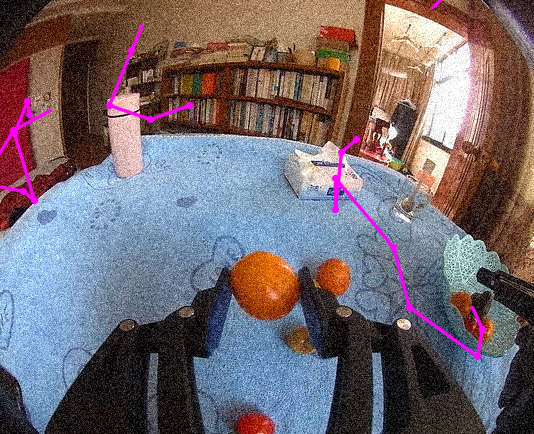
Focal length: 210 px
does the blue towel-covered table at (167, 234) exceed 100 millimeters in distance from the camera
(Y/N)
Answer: Y
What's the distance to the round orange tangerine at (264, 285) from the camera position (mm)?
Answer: 101 millimeters
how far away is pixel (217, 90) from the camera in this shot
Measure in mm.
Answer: 1372 millimeters
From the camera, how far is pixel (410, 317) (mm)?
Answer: 176 millimeters
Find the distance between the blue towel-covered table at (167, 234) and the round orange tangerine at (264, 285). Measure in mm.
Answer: 176 millimeters
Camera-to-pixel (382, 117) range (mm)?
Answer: 3724 millimeters
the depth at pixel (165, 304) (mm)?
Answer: 164 millimeters
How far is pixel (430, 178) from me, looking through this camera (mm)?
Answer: 2106 millimeters
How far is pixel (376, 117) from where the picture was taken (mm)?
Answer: 2423 millimeters
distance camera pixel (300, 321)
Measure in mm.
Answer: 174 millimeters
